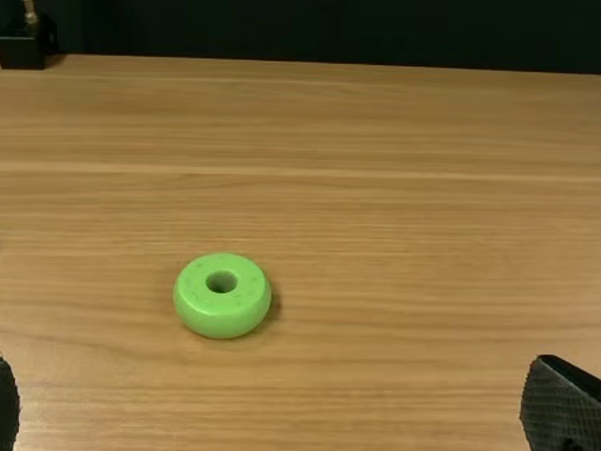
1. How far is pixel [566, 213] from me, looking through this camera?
402mm.
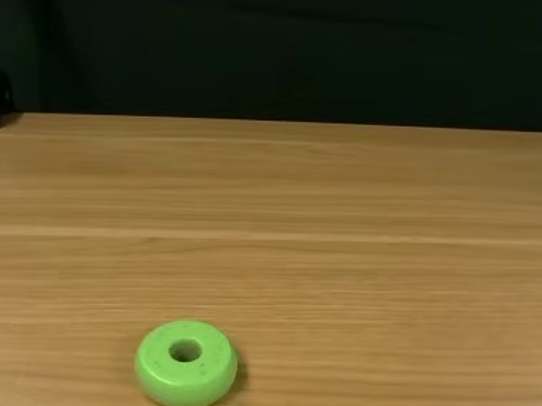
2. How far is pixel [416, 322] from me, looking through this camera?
345mm.
